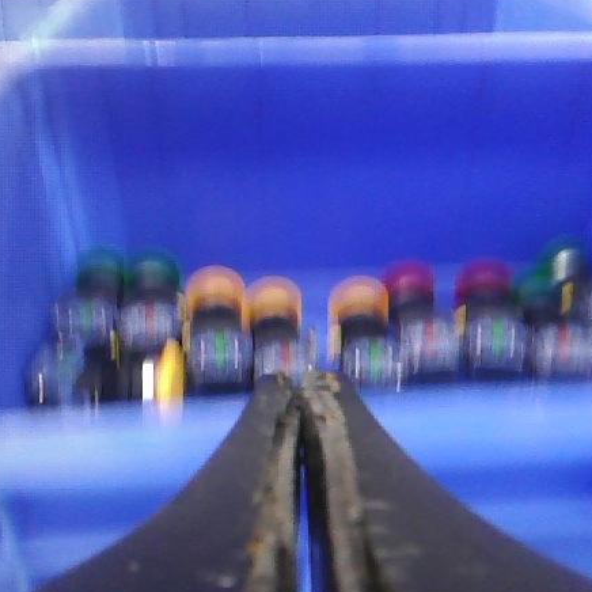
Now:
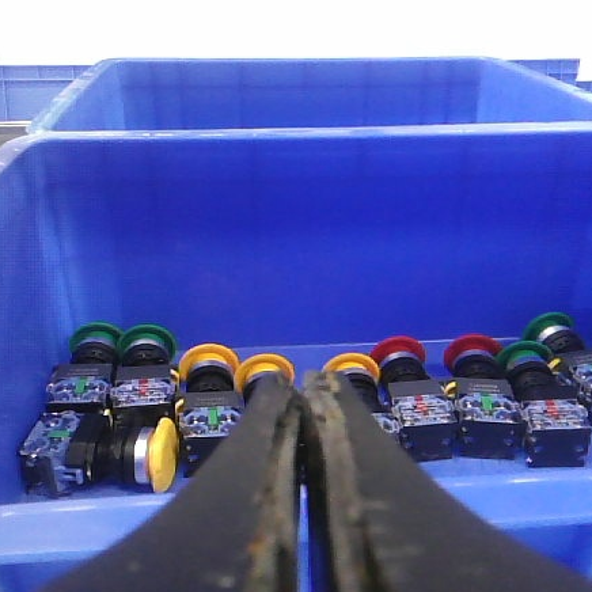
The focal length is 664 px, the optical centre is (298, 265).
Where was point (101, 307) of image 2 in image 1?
[104, 229]
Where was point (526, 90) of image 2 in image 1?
[547, 6]
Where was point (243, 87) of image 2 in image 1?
[248, 4]
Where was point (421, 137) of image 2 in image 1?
[437, 52]
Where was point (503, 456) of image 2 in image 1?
[513, 381]
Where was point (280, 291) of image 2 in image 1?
[287, 216]
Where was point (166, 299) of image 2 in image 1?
[171, 223]
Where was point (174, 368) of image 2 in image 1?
[180, 291]
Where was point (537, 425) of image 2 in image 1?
[547, 350]
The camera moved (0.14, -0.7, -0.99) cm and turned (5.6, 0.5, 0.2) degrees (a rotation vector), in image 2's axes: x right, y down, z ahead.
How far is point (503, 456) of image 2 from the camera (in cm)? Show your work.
Match in image 1: (513, 381)
Lens distortion: small
Corrected for the turn = (513, 381) rotated by (-5.6, -0.5, -0.2) degrees = (512, 448)
Disparity in x = 512 − 503 = 9 px, too small to triangulate
Depth ≈ 38.8 cm
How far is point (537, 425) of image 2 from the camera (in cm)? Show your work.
Match in image 1: (547, 350)
Lens distortion: small
Corrected for the turn = (547, 350) rotated by (-5.6, -0.5, -0.2) degrees = (545, 416)
Disparity in y = 416 − 425 = -9 px, too small to triangulate
Depth ≈ 37.4 cm
